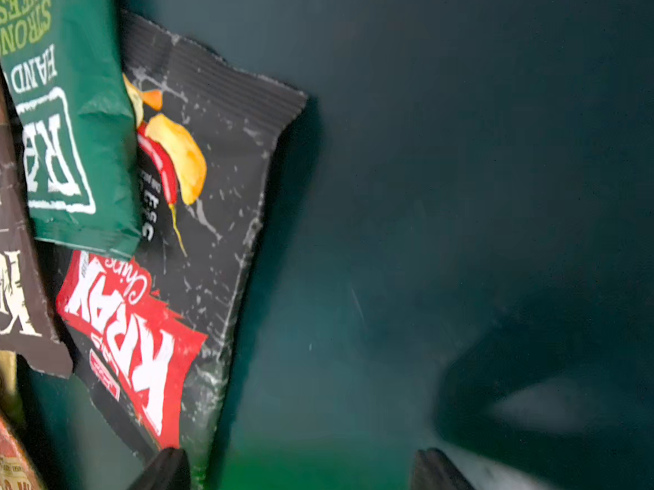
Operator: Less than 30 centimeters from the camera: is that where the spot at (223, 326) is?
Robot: Yes
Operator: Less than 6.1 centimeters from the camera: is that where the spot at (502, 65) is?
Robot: No
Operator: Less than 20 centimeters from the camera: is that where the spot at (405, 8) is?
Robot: Yes
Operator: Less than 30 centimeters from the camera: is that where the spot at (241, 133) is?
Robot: Yes
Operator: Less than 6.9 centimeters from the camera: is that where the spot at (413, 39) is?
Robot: No
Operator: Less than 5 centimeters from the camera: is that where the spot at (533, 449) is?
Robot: No
